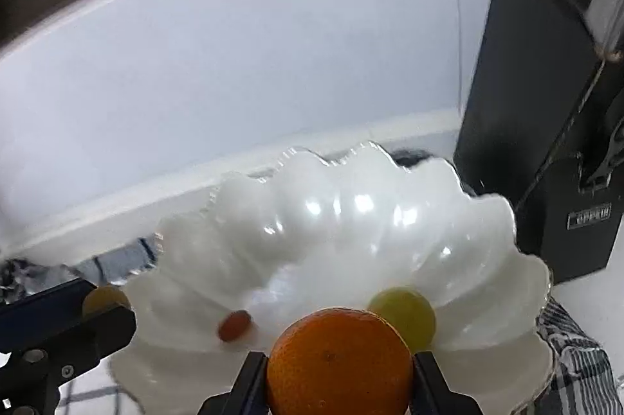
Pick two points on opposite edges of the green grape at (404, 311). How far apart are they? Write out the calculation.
Real span ≈ 4.4 cm
Endpoints: (384, 291), (433, 340)
Apparent span = √((433 - 384)² + (340 - 291)²) = 69 px
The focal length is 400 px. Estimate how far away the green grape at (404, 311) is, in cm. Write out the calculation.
Depth = focal length × real span / apparent span = 400 × 4.4 / 69 = 25.5 cm
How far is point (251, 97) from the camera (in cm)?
33.0
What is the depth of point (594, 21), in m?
0.13
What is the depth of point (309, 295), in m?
0.31
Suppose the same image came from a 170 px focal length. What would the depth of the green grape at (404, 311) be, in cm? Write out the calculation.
Depth = focal length × real span / apparent span = 170 × 4.4 / 69 = 10.8 cm
